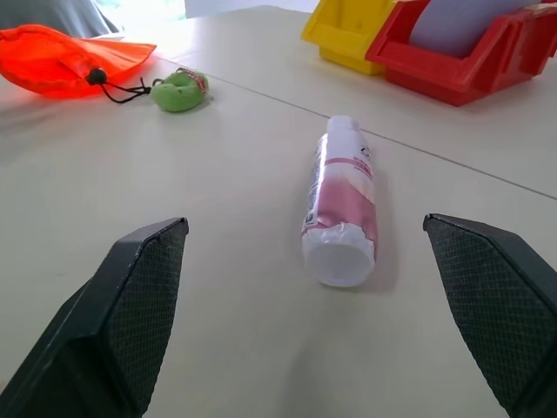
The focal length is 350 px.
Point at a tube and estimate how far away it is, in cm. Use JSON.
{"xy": [341, 213], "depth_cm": 16.5}
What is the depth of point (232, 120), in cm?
33.0
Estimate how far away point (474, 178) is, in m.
0.242
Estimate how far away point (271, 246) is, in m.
0.195
